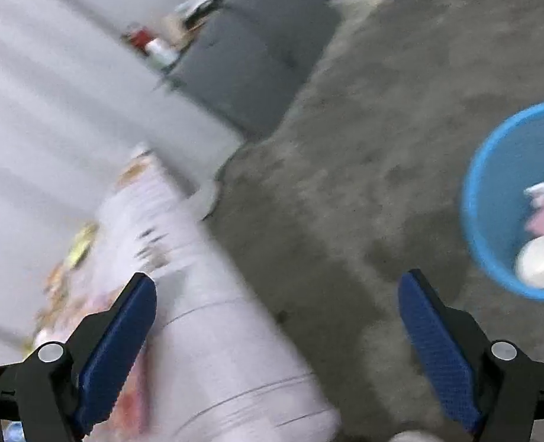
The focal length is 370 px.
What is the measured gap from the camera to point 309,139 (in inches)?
40.18

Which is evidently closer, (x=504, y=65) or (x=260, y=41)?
(x=504, y=65)

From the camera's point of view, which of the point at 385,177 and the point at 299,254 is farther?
the point at 299,254

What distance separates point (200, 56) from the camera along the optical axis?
972 mm

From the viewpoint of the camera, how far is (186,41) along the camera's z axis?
1027 millimetres

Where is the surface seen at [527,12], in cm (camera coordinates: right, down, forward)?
(57.2, -45.0, 56.9)

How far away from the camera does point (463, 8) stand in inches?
28.56

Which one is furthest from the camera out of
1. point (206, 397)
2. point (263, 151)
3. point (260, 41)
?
point (263, 151)

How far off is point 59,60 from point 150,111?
35.3 centimetres

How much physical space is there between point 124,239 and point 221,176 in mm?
948

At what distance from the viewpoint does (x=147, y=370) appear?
0.251m

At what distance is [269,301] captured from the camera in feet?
2.898

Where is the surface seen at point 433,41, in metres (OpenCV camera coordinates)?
(0.406, -0.441, 0.774)

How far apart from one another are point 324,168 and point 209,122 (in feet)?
1.622

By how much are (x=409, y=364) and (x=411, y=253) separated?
20.3 cm

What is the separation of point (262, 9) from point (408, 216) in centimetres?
77.3

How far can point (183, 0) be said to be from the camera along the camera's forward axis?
1.123 meters

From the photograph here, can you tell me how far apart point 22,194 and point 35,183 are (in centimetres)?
6.5

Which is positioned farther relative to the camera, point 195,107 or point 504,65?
point 195,107

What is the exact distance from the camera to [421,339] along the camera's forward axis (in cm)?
9.3

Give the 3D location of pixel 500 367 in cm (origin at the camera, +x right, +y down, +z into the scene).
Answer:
(5.0, 3.4, 6.6)

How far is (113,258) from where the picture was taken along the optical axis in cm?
40.0

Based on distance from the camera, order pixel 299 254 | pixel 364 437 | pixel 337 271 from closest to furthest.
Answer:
pixel 364 437, pixel 337 271, pixel 299 254
